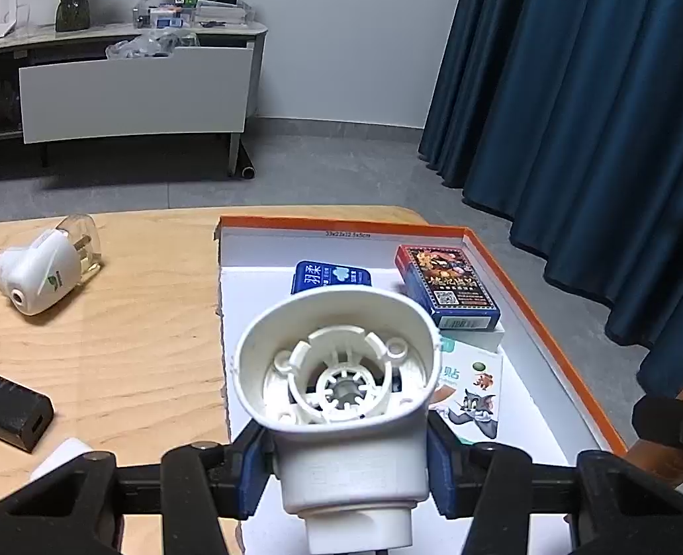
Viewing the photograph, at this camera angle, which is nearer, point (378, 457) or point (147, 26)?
point (378, 457)

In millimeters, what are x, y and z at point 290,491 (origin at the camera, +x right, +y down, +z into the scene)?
(-13, 54, 116)

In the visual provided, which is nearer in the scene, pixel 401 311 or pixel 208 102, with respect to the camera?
pixel 401 311

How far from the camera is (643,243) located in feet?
3.419

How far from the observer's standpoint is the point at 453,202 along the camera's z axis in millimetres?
1560

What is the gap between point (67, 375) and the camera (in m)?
0.288

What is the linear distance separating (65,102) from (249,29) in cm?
53.2

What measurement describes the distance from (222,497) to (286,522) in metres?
0.160

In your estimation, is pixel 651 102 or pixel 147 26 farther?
pixel 147 26

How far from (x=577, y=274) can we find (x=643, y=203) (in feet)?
0.880

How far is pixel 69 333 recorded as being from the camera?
1.046ft

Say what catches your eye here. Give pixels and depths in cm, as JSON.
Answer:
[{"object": "orange-rimmed white tray", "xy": [548, 342], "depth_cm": 33.5}, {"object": "white plug-in vaporizer housing", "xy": [343, 395], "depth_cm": 12.4}, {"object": "wooden table", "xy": [85, 335], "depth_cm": 32.1}, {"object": "black charger", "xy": [12, 411], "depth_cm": 23.2}]

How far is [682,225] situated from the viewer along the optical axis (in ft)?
2.948

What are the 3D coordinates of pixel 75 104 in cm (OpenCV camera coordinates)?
(-65.4, -43.6, 103.8)

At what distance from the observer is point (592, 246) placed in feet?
3.792

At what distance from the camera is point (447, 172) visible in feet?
5.398

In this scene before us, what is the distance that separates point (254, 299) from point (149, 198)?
1009 millimetres

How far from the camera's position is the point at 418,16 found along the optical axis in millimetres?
1592
